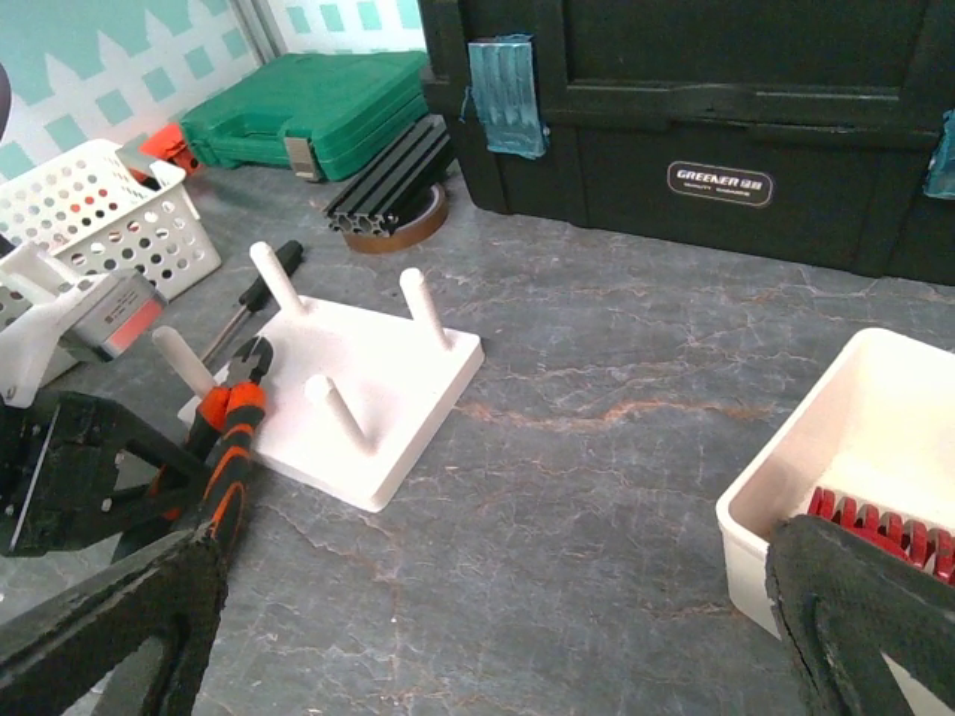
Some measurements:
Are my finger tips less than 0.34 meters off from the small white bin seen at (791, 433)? Yes.
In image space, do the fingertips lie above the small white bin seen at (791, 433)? No.
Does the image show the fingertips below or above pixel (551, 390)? Below.
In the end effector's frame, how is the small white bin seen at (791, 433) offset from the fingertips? Right: 0.110 meters, down: 0.044 meters, forward: 0.101 meters.
